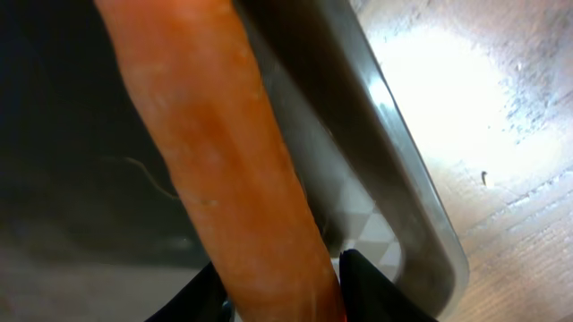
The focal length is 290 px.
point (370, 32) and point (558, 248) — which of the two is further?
point (558, 248)

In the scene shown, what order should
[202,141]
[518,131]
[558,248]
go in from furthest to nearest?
[558,248] > [518,131] > [202,141]

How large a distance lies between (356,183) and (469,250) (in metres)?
0.059

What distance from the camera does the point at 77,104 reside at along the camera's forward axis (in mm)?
62

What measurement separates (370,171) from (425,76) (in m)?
0.028

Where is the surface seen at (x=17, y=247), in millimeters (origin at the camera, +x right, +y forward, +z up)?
(-79, 84, -25)

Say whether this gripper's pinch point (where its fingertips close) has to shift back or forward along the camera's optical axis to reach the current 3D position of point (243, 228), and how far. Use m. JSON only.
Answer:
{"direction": "back", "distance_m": 0.032}

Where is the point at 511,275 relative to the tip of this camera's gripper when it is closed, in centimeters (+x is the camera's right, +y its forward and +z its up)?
(9.4, 2.5, -1.4)

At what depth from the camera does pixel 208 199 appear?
0.061 meters

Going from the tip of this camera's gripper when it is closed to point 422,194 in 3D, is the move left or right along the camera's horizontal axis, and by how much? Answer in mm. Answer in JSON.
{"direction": "right", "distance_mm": 40}

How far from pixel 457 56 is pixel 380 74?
18mm

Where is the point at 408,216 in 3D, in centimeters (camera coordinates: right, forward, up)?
(3.8, 9.1, -1.7)

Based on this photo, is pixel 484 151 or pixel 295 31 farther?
pixel 484 151

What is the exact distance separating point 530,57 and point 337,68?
0.151 ft

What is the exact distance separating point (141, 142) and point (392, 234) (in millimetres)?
82

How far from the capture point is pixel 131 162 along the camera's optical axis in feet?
0.237

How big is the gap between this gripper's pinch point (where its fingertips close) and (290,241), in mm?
33

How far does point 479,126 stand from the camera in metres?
0.077

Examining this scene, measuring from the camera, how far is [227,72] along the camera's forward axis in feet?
0.180

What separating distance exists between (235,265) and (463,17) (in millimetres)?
73

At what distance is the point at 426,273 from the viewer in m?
0.110

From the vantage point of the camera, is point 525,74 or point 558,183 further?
point 558,183

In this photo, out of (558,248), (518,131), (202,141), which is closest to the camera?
(202,141)

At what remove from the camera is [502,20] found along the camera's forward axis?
0.206ft

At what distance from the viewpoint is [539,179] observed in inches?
3.55

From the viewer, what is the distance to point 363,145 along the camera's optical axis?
0.250 feet

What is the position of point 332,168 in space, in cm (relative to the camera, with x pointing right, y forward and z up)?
(1.2, 8.1, -0.2)
